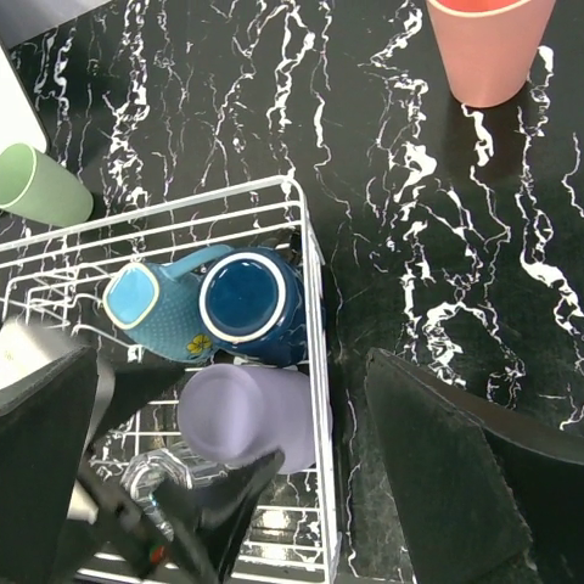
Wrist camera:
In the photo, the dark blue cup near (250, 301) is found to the right of the gripper.
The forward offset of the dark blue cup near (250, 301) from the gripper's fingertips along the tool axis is 148 mm.
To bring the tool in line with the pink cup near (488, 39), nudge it right.
